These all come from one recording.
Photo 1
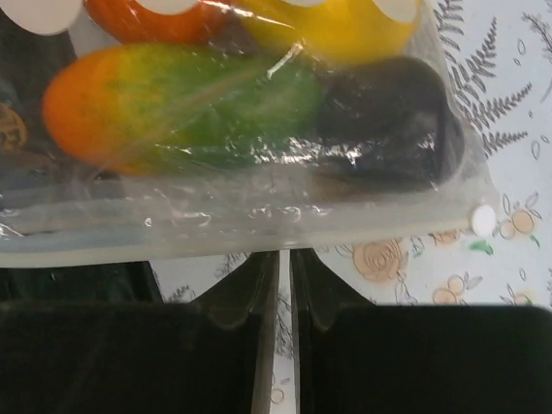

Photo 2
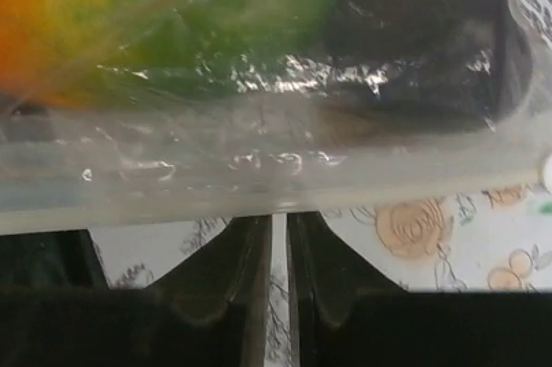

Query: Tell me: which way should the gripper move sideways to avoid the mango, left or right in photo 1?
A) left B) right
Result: B
